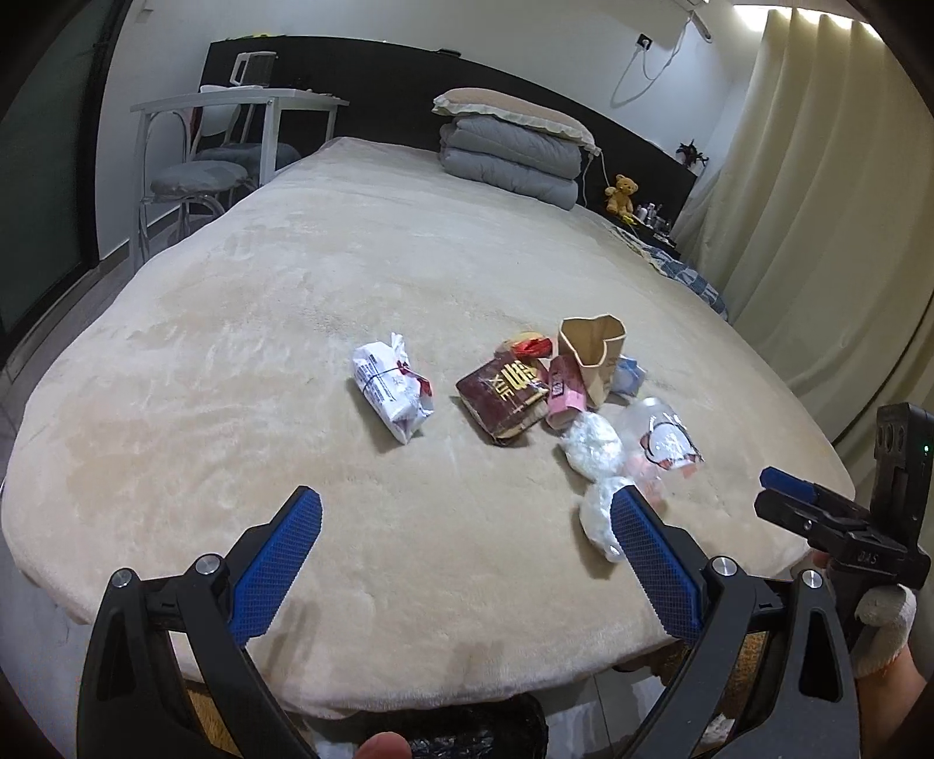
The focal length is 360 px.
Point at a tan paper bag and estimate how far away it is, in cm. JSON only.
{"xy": [595, 341], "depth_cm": 31.5}
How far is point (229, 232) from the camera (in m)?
0.374
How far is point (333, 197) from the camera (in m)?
0.587
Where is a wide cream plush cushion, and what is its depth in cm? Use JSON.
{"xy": [504, 106], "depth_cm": 113.9}
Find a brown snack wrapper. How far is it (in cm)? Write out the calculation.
Pixel: (504, 393)
Endpoints: (487, 362), (532, 424)
Span in the image = √((532 - 487)² + (424 - 362)²) = 77 px
Actual span ≈ 6.0 cm
Depth = focal length · actual span / span in the image = 360 · 6.0 / 77 = 28.1 cm
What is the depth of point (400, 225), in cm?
54.6
